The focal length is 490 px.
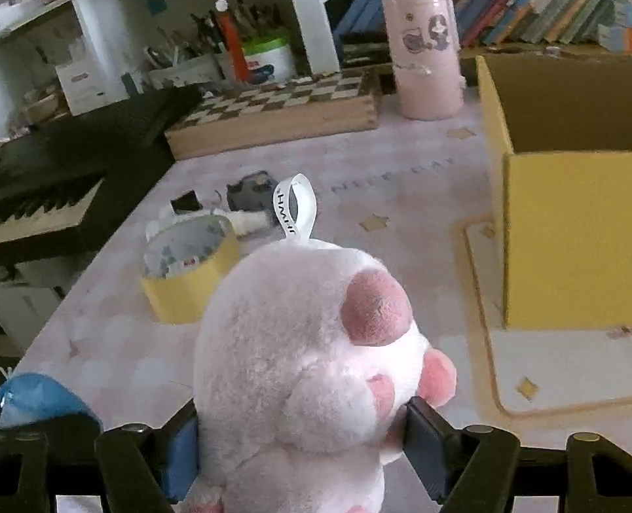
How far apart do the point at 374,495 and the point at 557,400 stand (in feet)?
0.550

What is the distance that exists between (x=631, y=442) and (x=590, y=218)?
0.117 meters

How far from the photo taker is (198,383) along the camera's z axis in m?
0.119

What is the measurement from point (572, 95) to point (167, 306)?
0.377 metres

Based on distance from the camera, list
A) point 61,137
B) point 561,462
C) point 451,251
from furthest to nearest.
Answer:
point 61,137 > point 451,251 > point 561,462

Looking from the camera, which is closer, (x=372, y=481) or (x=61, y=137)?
(x=372, y=481)

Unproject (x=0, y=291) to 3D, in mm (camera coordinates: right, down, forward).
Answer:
(-907, 86, 1203)

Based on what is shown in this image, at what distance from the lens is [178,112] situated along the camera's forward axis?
709 millimetres

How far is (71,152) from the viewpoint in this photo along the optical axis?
0.716m

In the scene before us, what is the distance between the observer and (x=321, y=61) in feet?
2.261

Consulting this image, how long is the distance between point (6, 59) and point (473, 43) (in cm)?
105.4

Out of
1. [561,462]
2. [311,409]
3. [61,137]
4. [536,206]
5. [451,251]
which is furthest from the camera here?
[61,137]

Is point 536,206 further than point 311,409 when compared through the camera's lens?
Yes

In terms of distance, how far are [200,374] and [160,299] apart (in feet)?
0.810

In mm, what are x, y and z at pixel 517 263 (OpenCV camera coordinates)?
(109, 2, 250)

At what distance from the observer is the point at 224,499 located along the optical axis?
0.107 meters

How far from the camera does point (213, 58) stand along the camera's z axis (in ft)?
2.856

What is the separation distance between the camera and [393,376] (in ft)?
0.363

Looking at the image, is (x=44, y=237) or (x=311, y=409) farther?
(x=44, y=237)

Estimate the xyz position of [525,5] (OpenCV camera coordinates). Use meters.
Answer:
(0.330, -0.402, 0.652)

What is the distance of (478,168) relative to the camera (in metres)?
0.456

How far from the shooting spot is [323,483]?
10.4 cm

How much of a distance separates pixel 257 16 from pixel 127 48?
0.270 m
